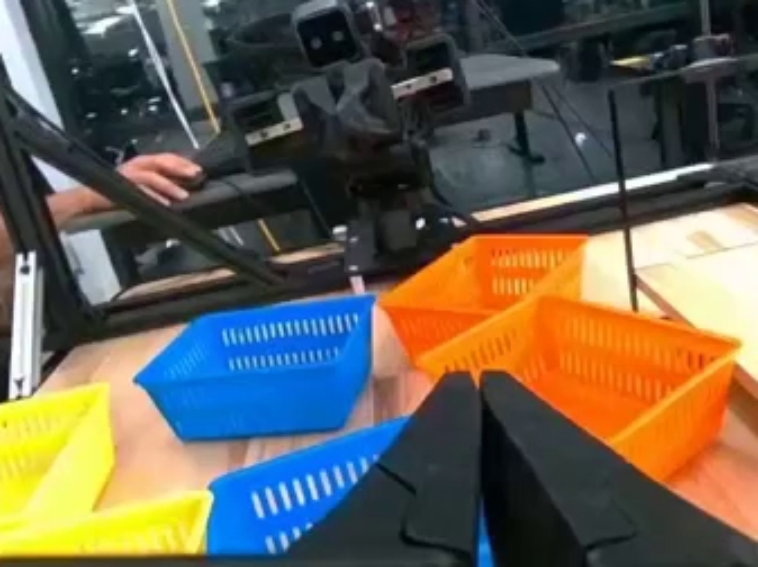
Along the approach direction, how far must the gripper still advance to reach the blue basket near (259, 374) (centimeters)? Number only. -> 33.2
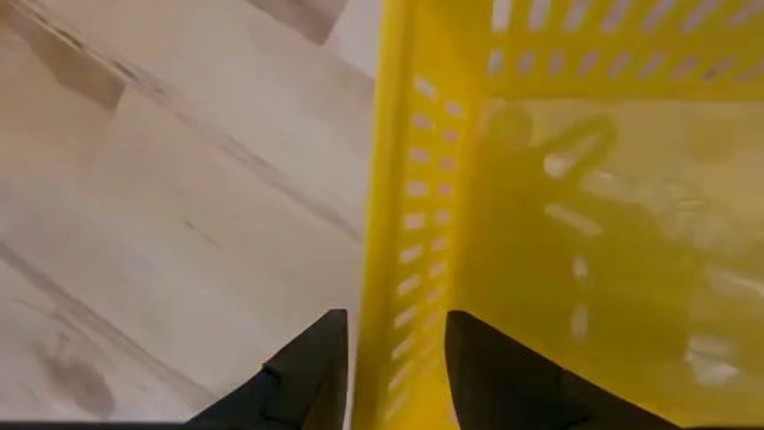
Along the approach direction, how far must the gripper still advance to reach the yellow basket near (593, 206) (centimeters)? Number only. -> 2.4
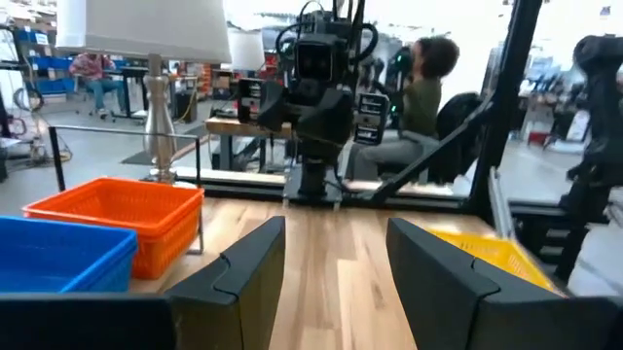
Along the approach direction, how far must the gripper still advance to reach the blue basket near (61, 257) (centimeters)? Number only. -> 17.5
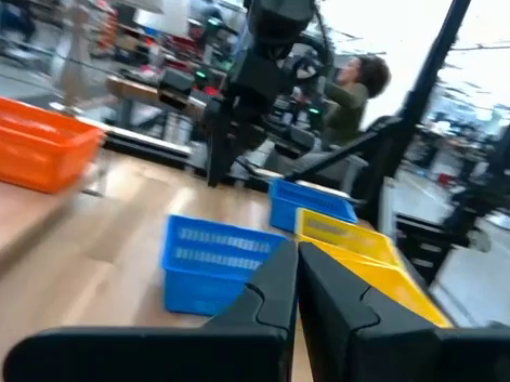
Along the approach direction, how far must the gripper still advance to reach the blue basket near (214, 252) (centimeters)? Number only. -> 29.6
